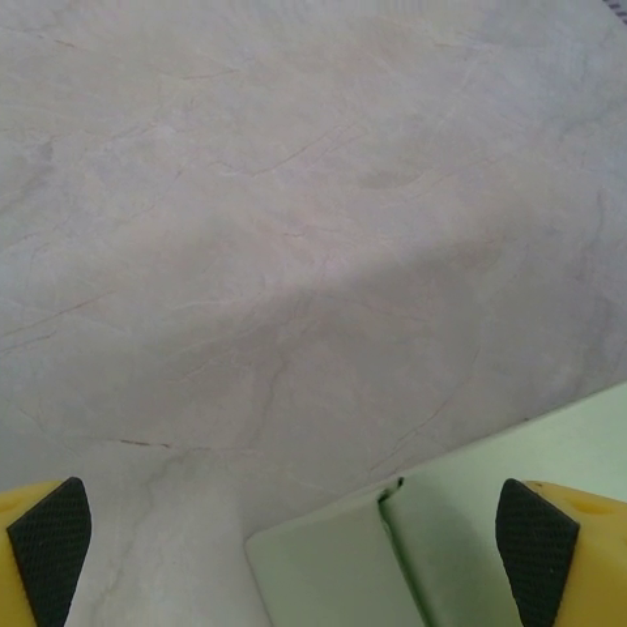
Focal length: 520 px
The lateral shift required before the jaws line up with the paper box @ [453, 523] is 3.1 centimeters to the right.
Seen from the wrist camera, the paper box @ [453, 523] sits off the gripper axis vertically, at 0.6 centimeters down.
